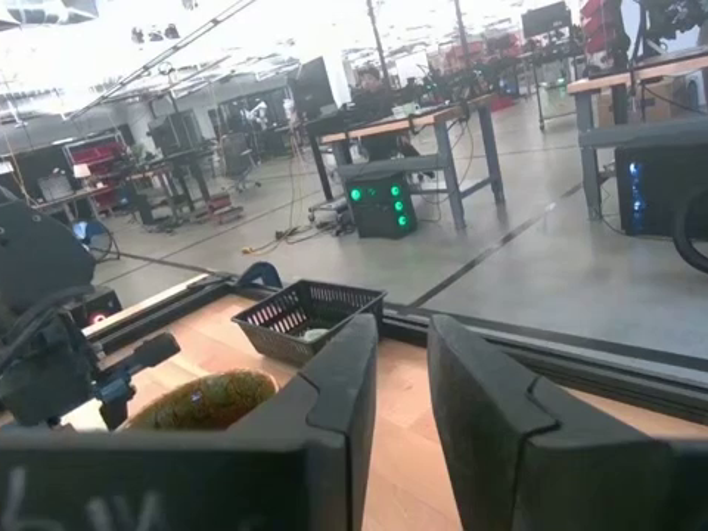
<question>How far from the camera would you say the mug seen at <202, 397> is? Tell me briefly.</question>
<answer>I'd estimate 0.30 m.</answer>
<question>Give me the direct distance from the mug seen at <202, 397> to the spot at pixel <627, 109>. Tell me briefly.</question>
<answer>Roughly 3.56 m.</answer>
<question>How far is the spot at pixel <354, 81> from where the picture was taken? Tell me briefly.</question>
<answer>Maybe 4.30 m.</answer>
<question>How far back from the lens is the spot at pixel <446, 58>? Tell me briefly.</question>
<answer>I'd say 3.86 m.</answer>
<question>Compute the depth of the spot at pixel <627, 109> in camera coordinates. Tell me briefly.</question>
<answer>It's 3.10 m away.</answer>
<question>What's the depth of the spot at pixel <599, 151> in this frame? Tell me briefly.</question>
<answer>Approximately 3.26 m.</answer>
<question>Length of the straight line joining the spot at pixel <446, 58> and the spot at pixel <354, 81>? Tell me briefly.</question>
<answer>They're about 0.87 m apart.</answer>
